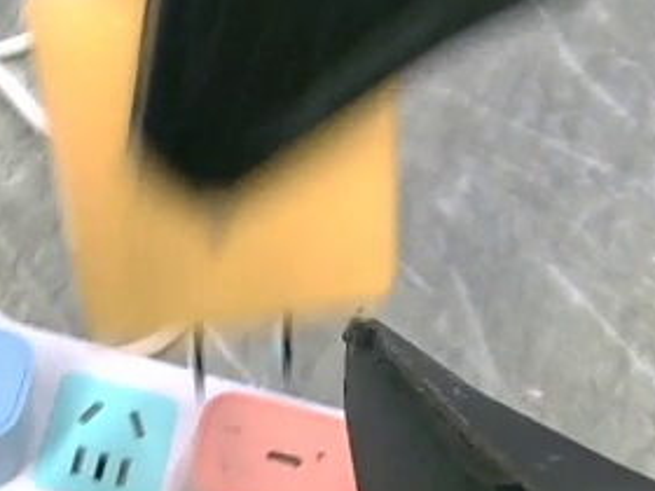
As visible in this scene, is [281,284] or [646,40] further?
[646,40]

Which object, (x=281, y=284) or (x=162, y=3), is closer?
(x=162, y=3)

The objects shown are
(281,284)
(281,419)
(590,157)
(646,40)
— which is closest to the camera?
(281,284)

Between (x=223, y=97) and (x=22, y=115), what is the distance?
0.859 feet

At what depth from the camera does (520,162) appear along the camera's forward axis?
15.21 inches

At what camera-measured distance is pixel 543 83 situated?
0.414 m

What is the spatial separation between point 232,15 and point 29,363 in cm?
14.6

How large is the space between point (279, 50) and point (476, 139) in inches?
12.01

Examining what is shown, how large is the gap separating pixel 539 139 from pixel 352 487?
22.1 cm

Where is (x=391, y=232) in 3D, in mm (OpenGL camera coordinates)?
(8, 2, -120)

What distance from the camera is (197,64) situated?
86 millimetres

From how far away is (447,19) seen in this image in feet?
0.301

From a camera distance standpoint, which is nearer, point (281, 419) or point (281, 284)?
point (281, 284)

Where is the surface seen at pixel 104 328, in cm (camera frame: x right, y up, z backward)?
(-2.8, -1.0, -11.1)

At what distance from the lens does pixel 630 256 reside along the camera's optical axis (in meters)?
0.377

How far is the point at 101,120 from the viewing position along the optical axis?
0.320 ft

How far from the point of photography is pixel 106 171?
10.0cm

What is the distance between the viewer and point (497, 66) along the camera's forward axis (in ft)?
1.348

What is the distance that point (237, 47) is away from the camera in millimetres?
86

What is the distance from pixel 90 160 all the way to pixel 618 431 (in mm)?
276

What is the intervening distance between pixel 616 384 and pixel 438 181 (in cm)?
9.8

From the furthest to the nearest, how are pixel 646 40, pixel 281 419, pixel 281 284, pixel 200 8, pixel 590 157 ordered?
pixel 646 40, pixel 590 157, pixel 281 419, pixel 281 284, pixel 200 8

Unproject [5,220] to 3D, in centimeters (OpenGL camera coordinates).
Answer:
(-11.1, 0.8, -30.3)
